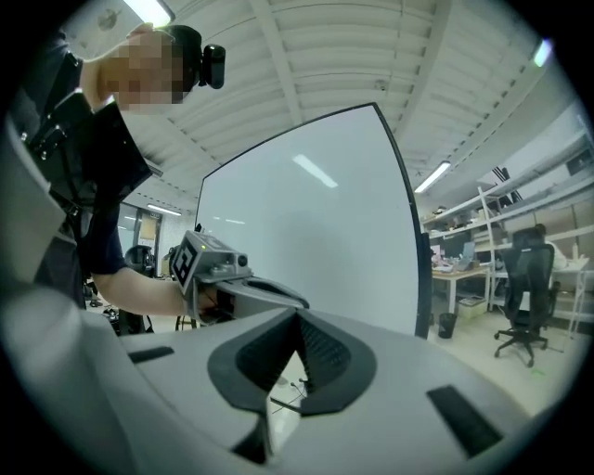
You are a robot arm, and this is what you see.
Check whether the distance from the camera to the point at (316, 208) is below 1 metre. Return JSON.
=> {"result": true}
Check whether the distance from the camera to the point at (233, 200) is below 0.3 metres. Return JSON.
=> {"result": false}
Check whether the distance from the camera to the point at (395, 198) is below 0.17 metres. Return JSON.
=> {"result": false}
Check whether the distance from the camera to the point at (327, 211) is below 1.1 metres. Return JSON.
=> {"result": true}
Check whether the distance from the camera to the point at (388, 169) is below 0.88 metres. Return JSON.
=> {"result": true}
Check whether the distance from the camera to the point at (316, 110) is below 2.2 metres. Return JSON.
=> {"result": true}
